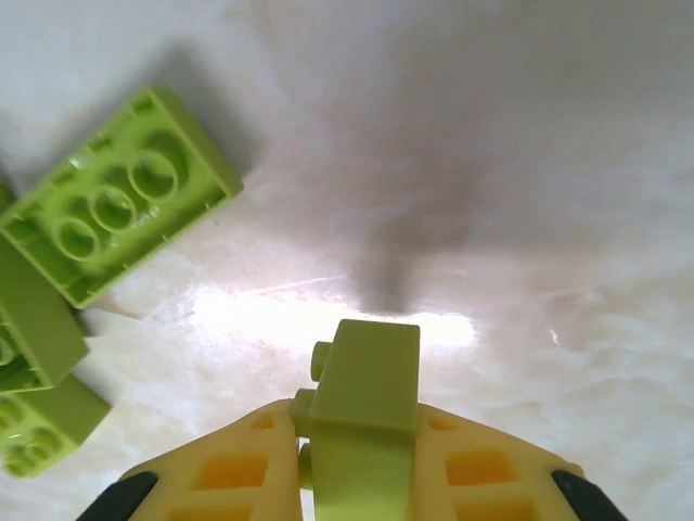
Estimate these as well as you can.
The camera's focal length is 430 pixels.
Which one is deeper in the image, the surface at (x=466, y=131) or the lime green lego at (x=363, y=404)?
surface at (x=466, y=131)
